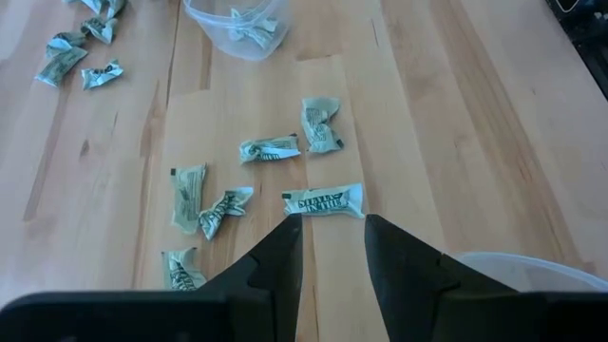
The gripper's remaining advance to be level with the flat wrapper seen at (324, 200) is 11.3 centimeters.
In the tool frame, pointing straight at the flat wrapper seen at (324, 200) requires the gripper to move down.
